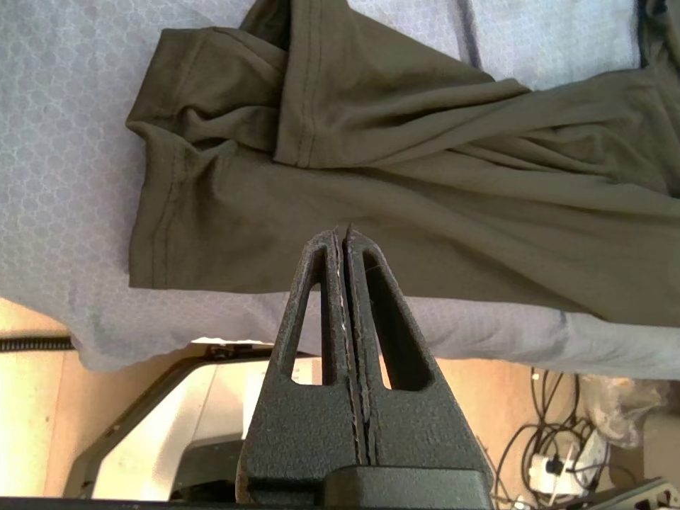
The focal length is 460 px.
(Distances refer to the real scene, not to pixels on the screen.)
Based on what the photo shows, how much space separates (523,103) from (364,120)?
13.9 cm

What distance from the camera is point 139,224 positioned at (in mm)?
195

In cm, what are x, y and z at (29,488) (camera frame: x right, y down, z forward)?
(-46.0, 34.6, 63.3)

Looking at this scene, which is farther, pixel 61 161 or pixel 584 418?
pixel 584 418

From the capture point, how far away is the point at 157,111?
196 millimetres

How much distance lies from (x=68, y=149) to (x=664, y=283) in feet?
1.600

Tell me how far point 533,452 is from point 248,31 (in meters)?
1.379

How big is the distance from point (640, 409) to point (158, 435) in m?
1.424

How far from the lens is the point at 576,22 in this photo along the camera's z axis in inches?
16.53

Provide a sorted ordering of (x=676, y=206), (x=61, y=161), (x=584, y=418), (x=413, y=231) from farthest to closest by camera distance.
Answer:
(x=584, y=418)
(x=676, y=206)
(x=413, y=231)
(x=61, y=161)

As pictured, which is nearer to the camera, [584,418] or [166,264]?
[166,264]

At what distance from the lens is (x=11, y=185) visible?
0.201 m

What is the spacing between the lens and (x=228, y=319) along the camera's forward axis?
0.293 m

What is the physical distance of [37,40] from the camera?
19.8 cm

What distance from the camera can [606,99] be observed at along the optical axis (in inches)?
15.55

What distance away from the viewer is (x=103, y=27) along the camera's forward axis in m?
0.207

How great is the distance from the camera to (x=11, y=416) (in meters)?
0.620

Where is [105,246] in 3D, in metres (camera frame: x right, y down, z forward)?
(-0.121, -0.004, 0.227)

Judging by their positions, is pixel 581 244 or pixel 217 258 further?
pixel 581 244

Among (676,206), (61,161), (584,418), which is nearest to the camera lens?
(61,161)

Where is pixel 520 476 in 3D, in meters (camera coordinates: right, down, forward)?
(0.482, 0.596, 1.271)

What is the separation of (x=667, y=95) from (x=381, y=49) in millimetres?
362

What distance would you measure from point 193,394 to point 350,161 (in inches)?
16.78
